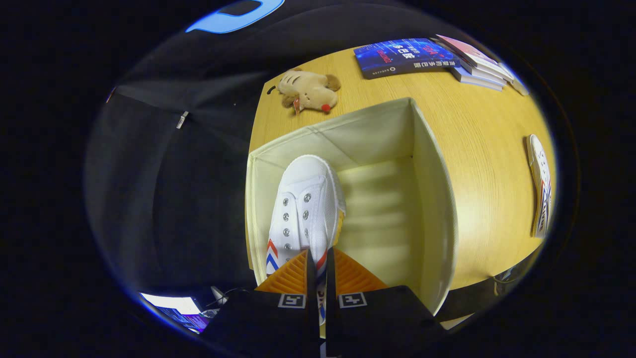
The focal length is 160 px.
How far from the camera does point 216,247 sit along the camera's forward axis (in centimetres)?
60.0

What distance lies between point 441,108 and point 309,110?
12.59 inches

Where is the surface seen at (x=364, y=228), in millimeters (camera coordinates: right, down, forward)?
(76, 89, 274)

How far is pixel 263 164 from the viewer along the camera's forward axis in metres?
0.201

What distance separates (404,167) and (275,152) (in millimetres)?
207

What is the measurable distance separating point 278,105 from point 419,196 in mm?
498

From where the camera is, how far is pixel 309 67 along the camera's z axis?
44.0 cm

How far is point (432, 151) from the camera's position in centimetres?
10.9

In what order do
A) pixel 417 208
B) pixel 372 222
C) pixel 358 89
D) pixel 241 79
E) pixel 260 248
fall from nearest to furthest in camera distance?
pixel 260 248, pixel 417 208, pixel 372 222, pixel 358 89, pixel 241 79

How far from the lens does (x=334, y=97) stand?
330 mm

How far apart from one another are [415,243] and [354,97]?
0.374m

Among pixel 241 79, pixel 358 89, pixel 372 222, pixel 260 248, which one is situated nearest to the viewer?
pixel 260 248

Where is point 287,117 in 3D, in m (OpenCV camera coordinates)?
(-0.100, -0.223, 0.424)

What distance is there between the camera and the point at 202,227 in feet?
1.887

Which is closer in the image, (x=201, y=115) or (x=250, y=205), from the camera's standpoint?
(x=250, y=205)

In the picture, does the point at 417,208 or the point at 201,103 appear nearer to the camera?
the point at 417,208

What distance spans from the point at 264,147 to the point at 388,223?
0.766 ft

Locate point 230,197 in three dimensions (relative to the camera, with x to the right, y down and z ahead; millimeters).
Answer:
(-443, 68, 702)

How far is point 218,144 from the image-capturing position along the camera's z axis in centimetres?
67.8

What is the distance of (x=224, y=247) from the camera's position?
630 millimetres

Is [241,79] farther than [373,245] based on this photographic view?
Yes

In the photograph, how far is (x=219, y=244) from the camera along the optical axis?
24.30 inches

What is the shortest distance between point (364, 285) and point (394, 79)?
17.30 inches
